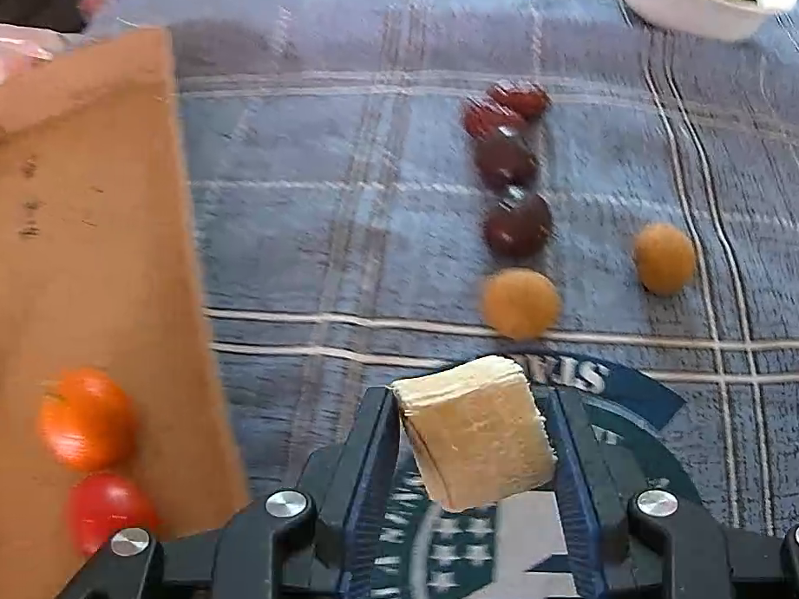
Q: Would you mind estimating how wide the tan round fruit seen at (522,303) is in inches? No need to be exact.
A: My estimate is 1 inch.
